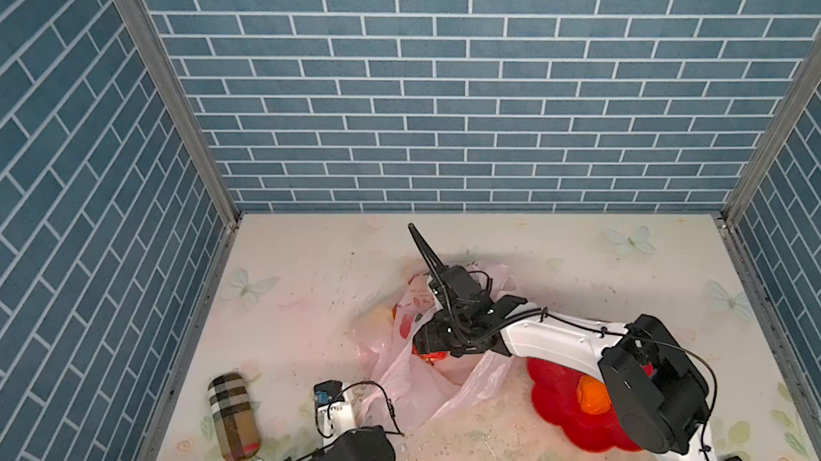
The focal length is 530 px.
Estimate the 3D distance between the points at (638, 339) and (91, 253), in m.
0.80
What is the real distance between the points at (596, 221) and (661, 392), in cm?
71.0
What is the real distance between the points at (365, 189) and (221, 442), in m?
0.61
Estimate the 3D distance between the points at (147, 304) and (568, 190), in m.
0.89
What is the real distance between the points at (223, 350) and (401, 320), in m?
0.37
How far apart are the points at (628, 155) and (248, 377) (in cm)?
89.1
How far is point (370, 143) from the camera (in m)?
1.12
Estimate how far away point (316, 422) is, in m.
0.66
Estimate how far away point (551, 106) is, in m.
1.05
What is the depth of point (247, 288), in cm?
110.1
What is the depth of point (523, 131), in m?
1.09
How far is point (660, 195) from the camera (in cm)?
123.0
